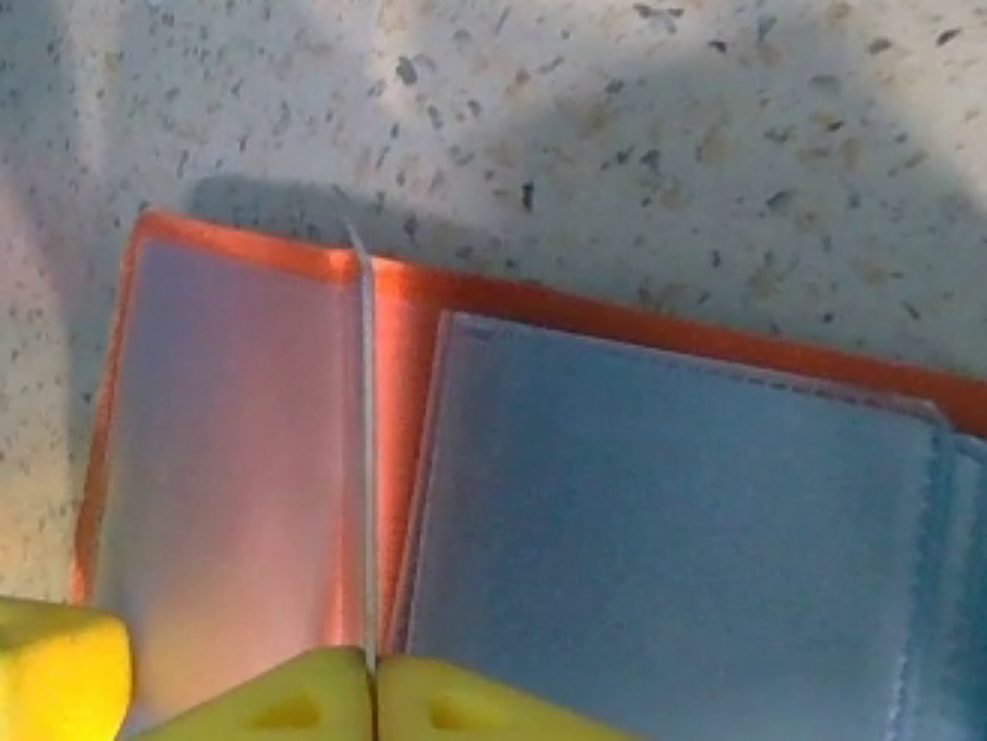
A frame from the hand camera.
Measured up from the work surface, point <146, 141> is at 0.0 centimeters.
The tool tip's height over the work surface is 4.3 centimeters.
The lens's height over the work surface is 11.0 centimeters.
